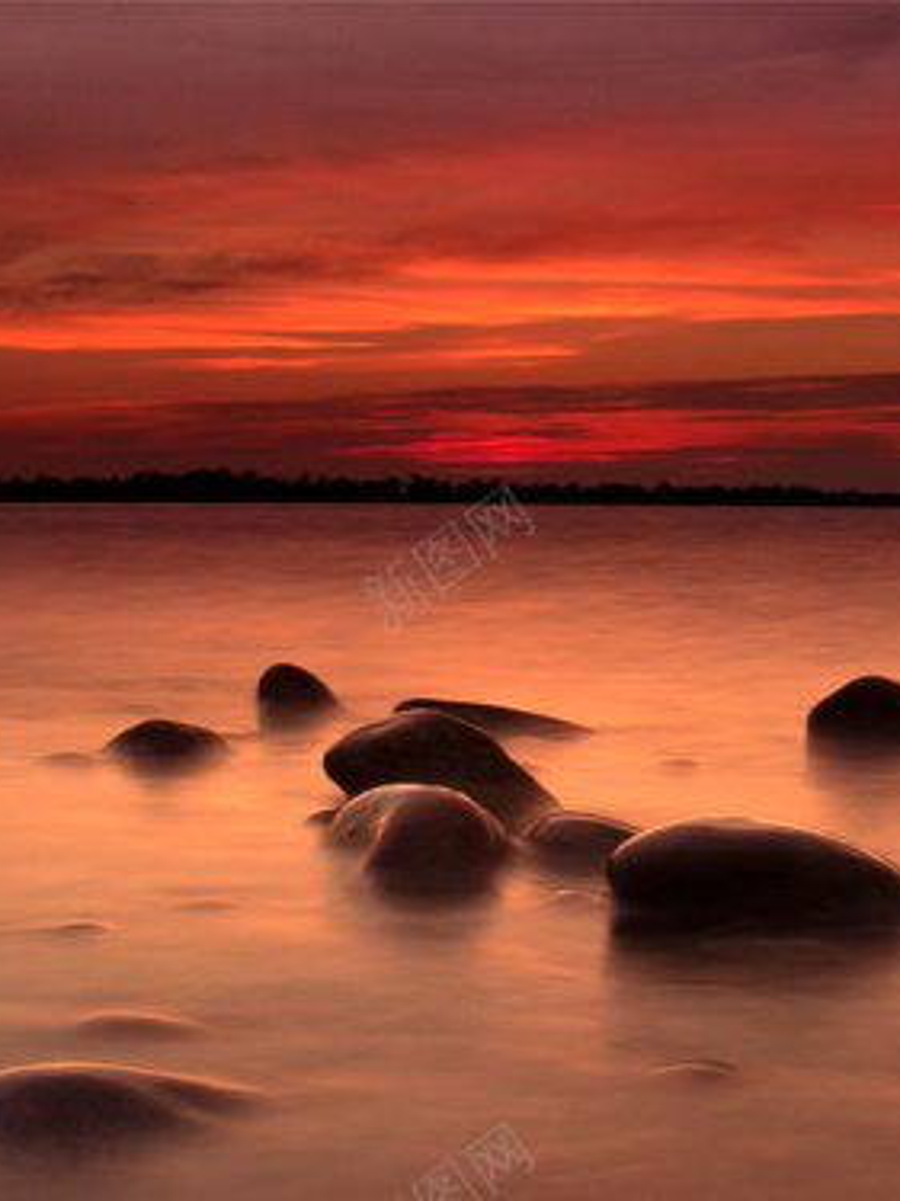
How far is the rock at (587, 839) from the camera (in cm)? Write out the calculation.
Edges: (524, 832), (632, 838)
True span ≈ 33.8 cm
Span in the image = √((632 − 524)² + (838 − 832)²) = 108 px
Focal length ≈ 1770 px
Depth = focal length × true span / span in the image = 1770 × 33.8 / 108 = 553.9 cm
